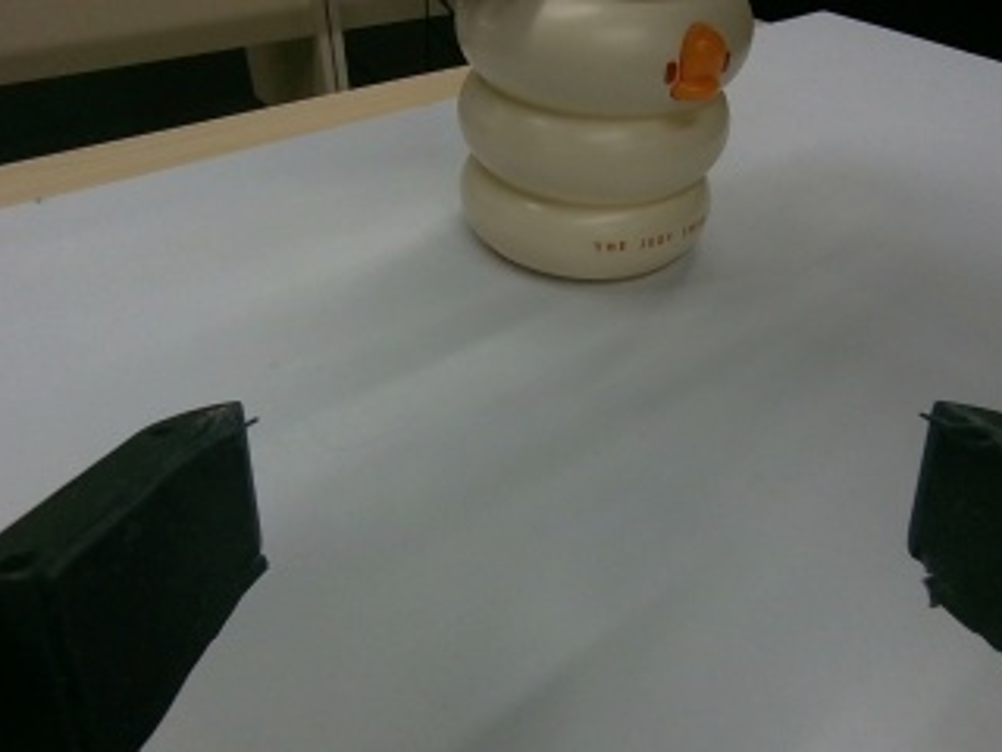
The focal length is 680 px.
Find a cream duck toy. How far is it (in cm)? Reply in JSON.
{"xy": [590, 95], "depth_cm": 21.8}
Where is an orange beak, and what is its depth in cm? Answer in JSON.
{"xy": [696, 70], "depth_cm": 21.0}
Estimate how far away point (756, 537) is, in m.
0.190
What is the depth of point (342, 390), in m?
0.226
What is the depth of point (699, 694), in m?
0.158
